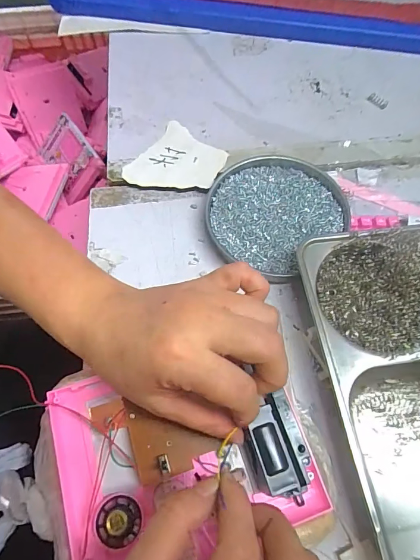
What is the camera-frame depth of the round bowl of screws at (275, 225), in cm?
36.8
